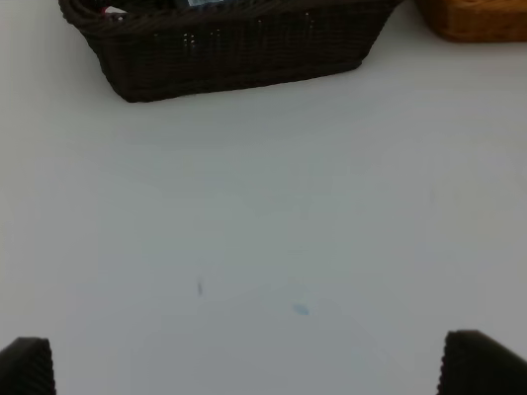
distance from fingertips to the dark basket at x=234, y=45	415 mm
